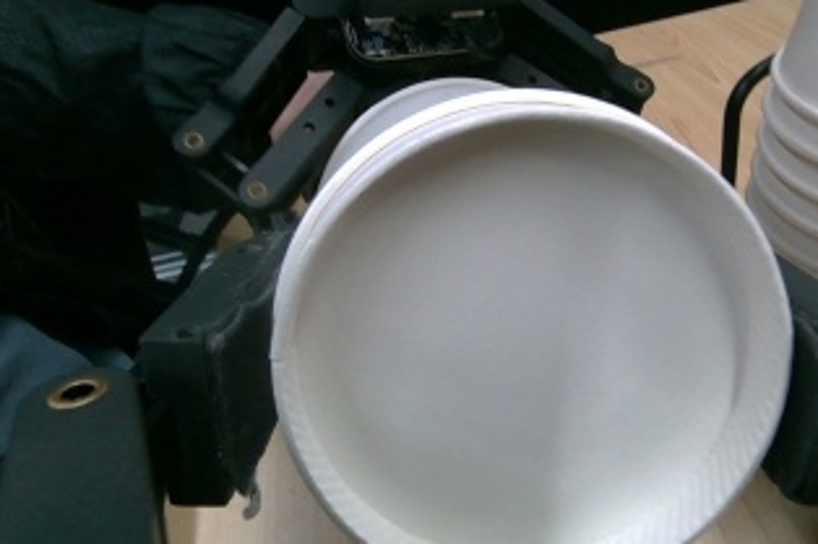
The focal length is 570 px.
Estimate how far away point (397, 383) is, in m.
0.07
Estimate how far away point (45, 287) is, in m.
0.30
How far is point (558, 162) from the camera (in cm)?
7.0
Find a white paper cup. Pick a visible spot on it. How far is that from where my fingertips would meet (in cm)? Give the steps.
Where the fingertips would meet: pixel (489, 269), depth: about 11.2 cm
White paper cup: pixel (532, 326), depth: about 7.4 cm
Forward = object depth - fingertip depth = 7.4 - 11.2 = -3.8 cm
Right of the fingertips: about 0.3 cm
Down from the fingertips: about 0.5 cm
Distance = sqrt(forward^2 + right^2 + down^2) = sqrt((-3.8)^2 + 0.3^2 + 0.5^2) = 3.8 cm
